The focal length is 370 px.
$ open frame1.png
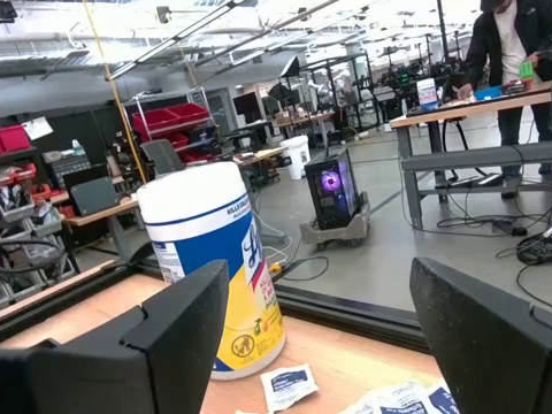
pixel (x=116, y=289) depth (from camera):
75 centimeters
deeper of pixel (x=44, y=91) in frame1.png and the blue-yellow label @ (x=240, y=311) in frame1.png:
pixel (x=44, y=91) in frame1.png
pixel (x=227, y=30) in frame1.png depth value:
456 centimeters
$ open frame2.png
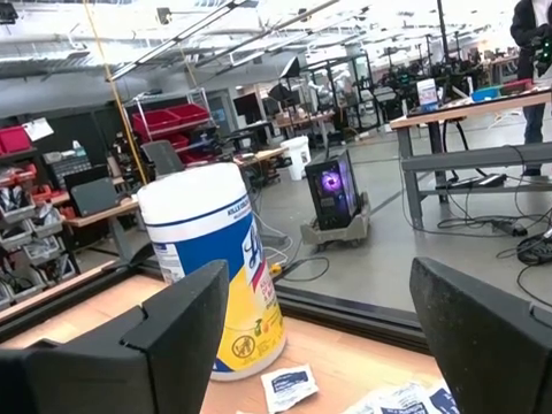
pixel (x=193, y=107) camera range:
409 centimeters
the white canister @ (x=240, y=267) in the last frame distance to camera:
37 centimeters
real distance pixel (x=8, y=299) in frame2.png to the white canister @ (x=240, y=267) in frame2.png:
183 centimeters
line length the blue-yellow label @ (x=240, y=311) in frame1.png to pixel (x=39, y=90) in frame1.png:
430 centimeters
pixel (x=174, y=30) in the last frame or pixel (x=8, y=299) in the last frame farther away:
pixel (x=174, y=30) in the last frame
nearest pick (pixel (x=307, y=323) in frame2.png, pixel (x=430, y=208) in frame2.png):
pixel (x=307, y=323) in frame2.png
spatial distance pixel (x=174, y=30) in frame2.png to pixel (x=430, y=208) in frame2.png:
350 centimeters
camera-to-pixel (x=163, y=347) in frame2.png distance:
6 centimeters
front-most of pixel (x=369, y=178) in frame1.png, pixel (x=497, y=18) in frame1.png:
pixel (x=497, y=18) in frame1.png
